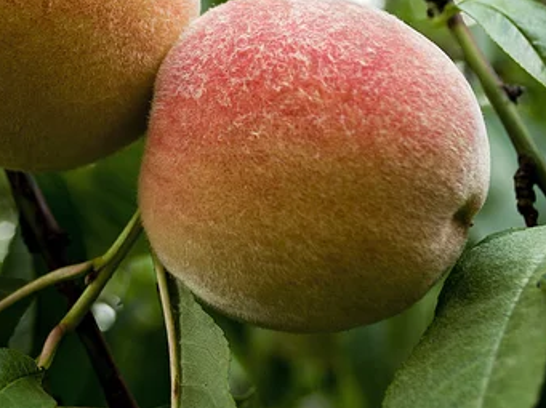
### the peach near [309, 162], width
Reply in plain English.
For the peach near [309, 162], the width is 6.5 centimeters.

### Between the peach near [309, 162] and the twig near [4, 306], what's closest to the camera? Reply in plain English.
Comparing how far the peach near [309, 162] and the twig near [4, 306] are from the camera, the nearer is the peach.

